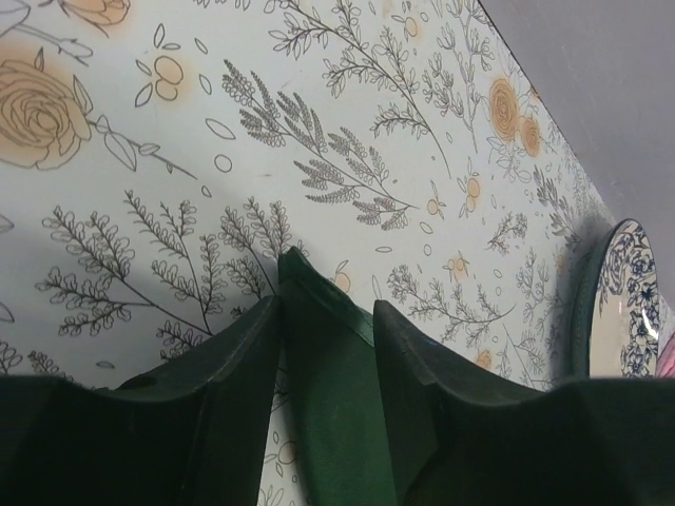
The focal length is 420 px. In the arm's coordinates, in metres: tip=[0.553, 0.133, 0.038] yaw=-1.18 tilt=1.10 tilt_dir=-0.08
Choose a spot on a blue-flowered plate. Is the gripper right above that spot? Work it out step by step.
Blue-flowered plate: pixel (615, 313)
Going straight down, the gripper lands at: (321, 306)
Offset right in the picture ~ 0.365 m
Offset up in the picture ~ -0.026 m
Picture right, in the arm's axes = (cos(yaw), sin(yaw)) = (cos(-1.18), sin(-1.18)) = (0.381, -0.925)
Picture up, in the arm's axes = (-sin(yaw), cos(yaw)) = (0.925, 0.381)
Move = offset right * picture right + offset up * picture up = 0.365 * (0.381, -0.925) + (-0.026) * (0.925, 0.381) = (0.115, -0.348) m
Target = tip + move = (0.553, 0.133) + (0.115, -0.348) = (0.668, -0.215) m
Length of the move = sqrt(0.115**2 + (-0.348)**2) = 0.367 m
Lined up (within 0.02 m)? 0.367 >= 0.02, so no
